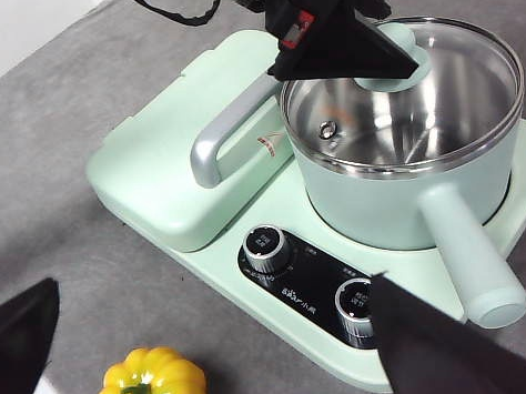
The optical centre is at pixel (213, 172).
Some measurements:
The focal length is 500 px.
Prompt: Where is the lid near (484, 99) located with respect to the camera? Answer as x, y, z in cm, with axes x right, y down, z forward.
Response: 18.0, -4.9, 33.5

